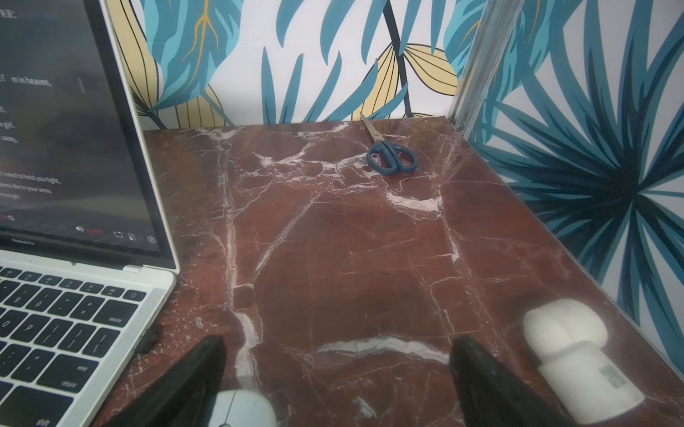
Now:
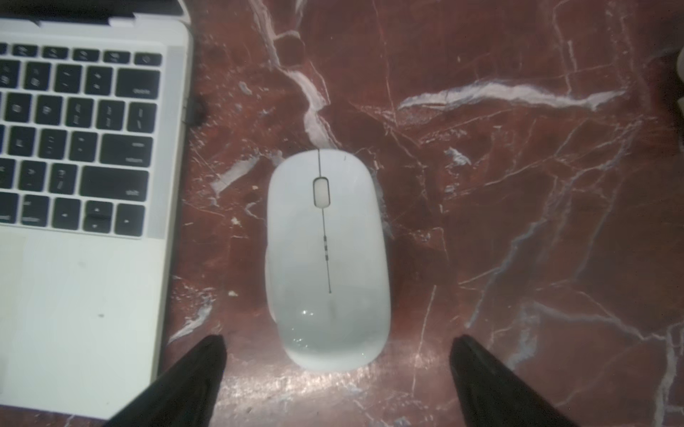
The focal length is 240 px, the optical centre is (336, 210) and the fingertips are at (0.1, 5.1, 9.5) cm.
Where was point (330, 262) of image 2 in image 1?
out of view
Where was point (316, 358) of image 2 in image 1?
out of view
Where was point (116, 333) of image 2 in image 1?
out of view
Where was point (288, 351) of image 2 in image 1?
out of view
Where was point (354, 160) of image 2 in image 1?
[264, 405]
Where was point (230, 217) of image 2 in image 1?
out of view
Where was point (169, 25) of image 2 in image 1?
[162, 274]
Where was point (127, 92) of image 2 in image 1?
[103, 319]
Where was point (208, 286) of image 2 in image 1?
out of view
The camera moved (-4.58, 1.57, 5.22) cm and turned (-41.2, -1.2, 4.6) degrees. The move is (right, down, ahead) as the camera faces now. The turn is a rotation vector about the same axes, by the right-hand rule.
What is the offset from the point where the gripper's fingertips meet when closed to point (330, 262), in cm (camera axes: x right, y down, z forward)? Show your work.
In image 1: out of view, so can't triangulate
Depth by eye ≈ 12.1 cm
Right of the camera ≈ -0.3 cm
Down from the camera ≈ 2.4 cm
Offset = (right, down, depth) - fingertips = (-0.3, 2.4, 12.1) - (0.1, 5.1, 9.5) = (-0.4, -2.7, 2.6) cm
Between the fingers? no
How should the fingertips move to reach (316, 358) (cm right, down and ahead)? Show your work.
In image 1: out of view, so can't triangulate
Depth by eye ≈ 12.0 cm
Right of the camera ≈ -1.0 cm
Down from the camera ≈ 6.9 cm
Offset = (right, down, depth) - fingertips = (-1.0, 6.9, 12.0) - (0.1, 5.1, 9.5) = (-1.1, 1.8, 2.5) cm
Between the fingers? no
